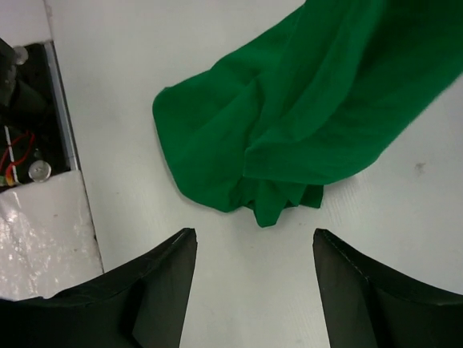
How far should the hand move laterally to line up with the arm base plate @ [28, 120]? -> Left by 30.2 centimeters.
What depth would a depth sensor at the camera report for the arm base plate @ [28, 120]? -> 41.5 centimeters.
